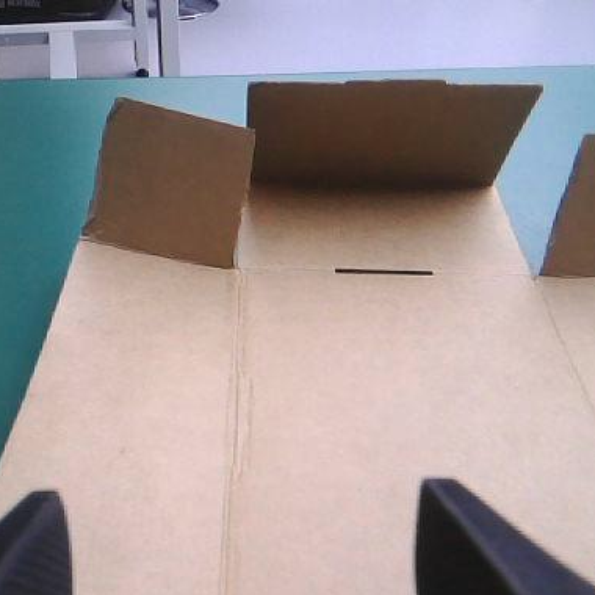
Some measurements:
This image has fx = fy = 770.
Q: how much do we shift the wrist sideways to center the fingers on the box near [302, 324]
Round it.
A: It's 4 centimetres right.
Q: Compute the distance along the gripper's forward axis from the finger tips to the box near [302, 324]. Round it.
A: Something like 32 centimetres.
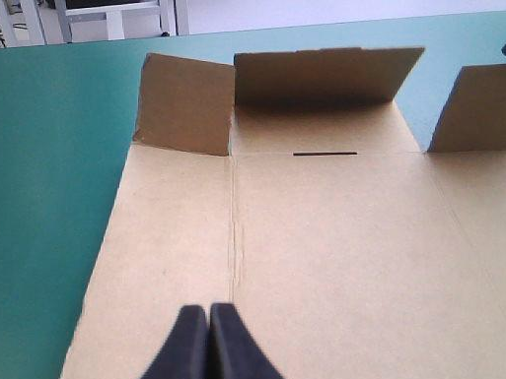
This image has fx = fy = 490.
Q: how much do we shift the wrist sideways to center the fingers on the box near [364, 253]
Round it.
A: It's 12 centimetres right.
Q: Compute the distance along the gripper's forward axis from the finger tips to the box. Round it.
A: Something like 23 centimetres.
